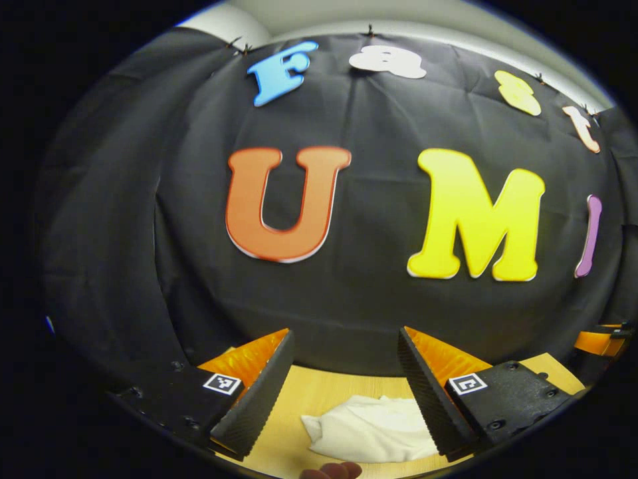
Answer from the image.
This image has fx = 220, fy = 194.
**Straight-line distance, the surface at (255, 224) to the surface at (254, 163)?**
16.5 cm

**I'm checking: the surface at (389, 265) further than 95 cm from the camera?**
No

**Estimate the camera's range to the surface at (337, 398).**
36.2 cm

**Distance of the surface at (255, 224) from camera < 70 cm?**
Yes

